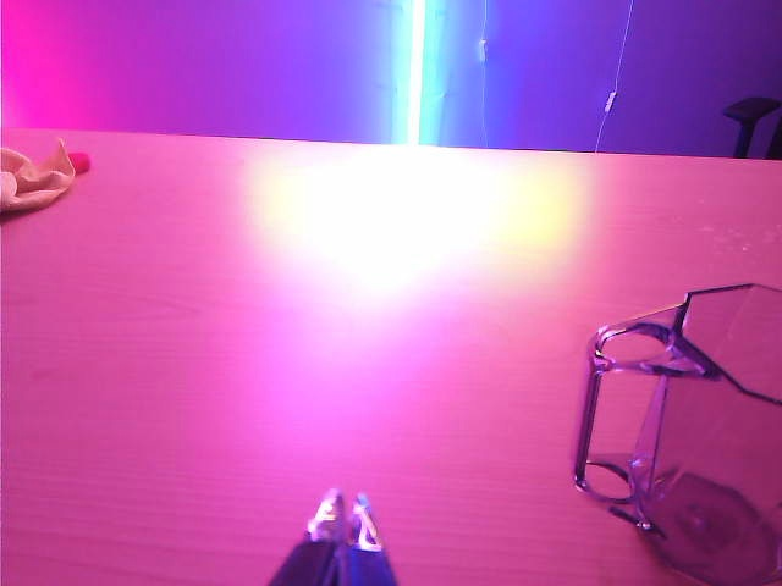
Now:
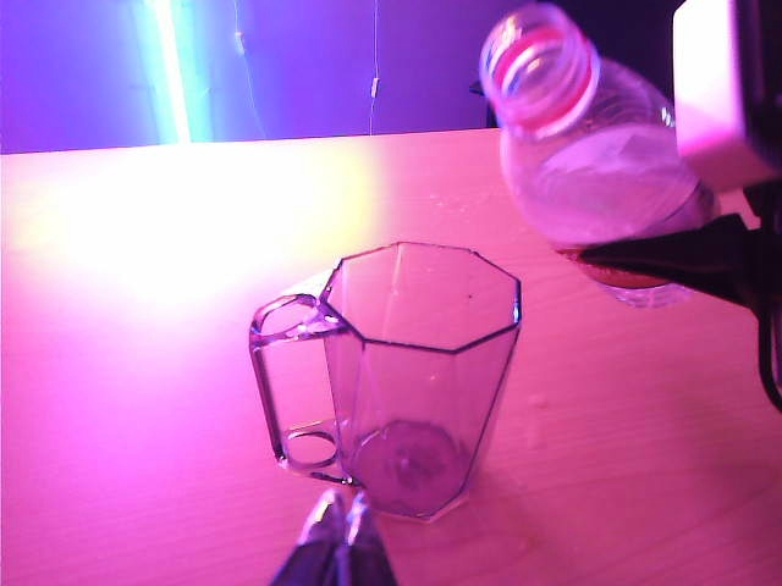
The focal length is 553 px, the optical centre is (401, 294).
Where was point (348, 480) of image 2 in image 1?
[645, 525]
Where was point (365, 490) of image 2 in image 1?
[665, 541]
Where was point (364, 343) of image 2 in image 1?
[738, 394]
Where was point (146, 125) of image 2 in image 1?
[383, 123]
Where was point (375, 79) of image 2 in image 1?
[613, 93]
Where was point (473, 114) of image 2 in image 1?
[719, 140]
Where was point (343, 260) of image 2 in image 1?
[692, 294]
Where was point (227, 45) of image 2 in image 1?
[470, 52]
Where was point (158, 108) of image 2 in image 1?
[396, 108]
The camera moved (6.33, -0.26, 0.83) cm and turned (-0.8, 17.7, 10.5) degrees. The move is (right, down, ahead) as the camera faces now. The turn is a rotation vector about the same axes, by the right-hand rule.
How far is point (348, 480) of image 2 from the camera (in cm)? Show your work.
In image 1: (645, 525)
Lens distortion: small
With the camera's turn undone = (645, 525) rotated by (0.8, -17.7, -10.5) degrees = (493, 467)
Parallax in x = 493 − 348 = 145 px
Pixels from centre = 493 − 401 = 92 px
Depth = (focal length × move right − pixels from centre × move ahead) / parallax = (553 × 6.33 − 92 × 0.83) / 145 = (3500.49 − 76.36) / 145 = 3424.13 / 145 = 23.6 cm
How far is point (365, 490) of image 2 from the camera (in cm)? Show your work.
In image 1: (665, 541)
Lens distortion: small
With the camera's turn undone = (665, 541) rotated by (0.8, -17.7, -10.5) degrees = (511, 476)
Parallax in x = 511 − 365 = 146 px
Pixels from centre = 511 − 401 = 110 px
Depth = (focal length × move right − pixels from centre × move ahead) / parallax = (553 × 6.33 − 110 × 0.83) / 146 = (3500.49 − 91.3) / 146 = 3409.19 / 146 = 23.4 cm
